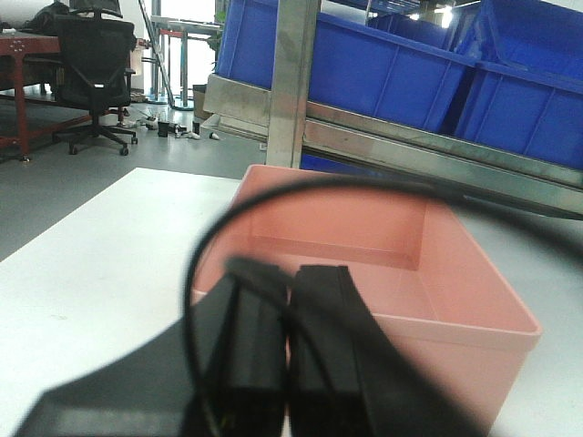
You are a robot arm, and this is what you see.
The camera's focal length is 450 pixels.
the pink bin at (x=436, y=360) vs the white tabletop at (x=100, y=247), which is further away white tabletop
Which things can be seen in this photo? Pink bin, white table, blue bins, office chair, black cable, gripper
Where along the depth axis is point (x=29, y=370), counting from the camera? Report lengths in inches. 14.0
whether point (x=230, y=386) is farther from the viewer than point (x=463, y=150)
Reply YES or NO. NO
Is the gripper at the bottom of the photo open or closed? The gripper looks closed, with its dark fingers side by side.
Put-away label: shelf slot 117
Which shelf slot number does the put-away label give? Slot 117
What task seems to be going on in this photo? The gripper seems to be positioned at an open container, perhaps to place something in it or take something out.
